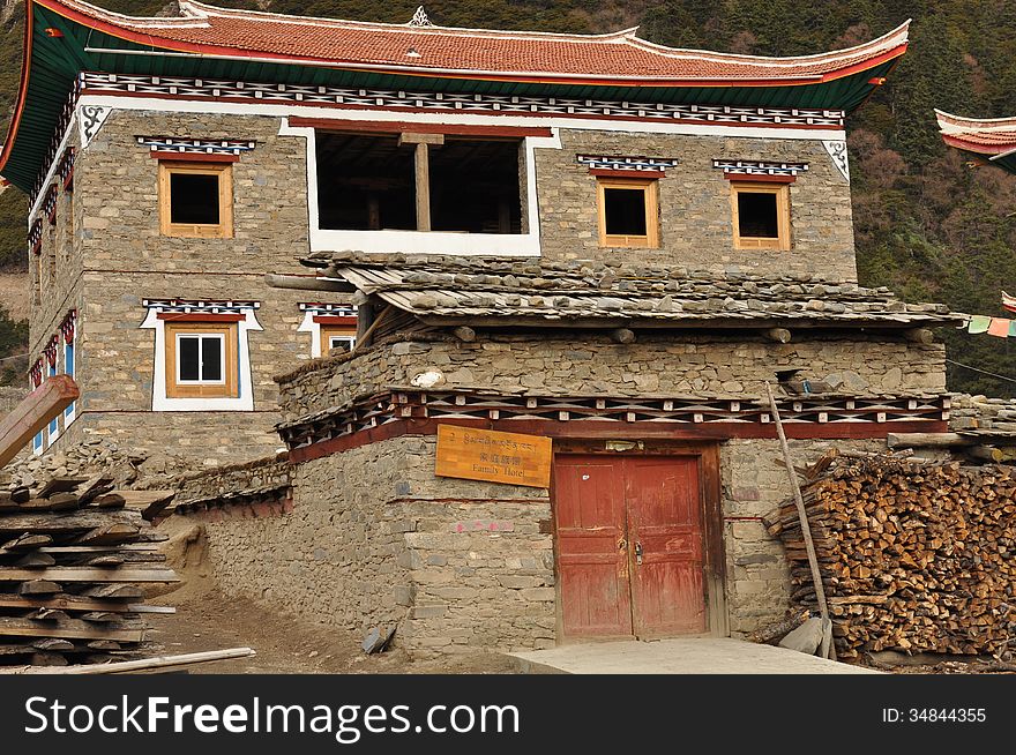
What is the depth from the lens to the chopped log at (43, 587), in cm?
960.9
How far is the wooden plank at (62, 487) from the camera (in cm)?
982.8
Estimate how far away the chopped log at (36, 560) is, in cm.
972.7
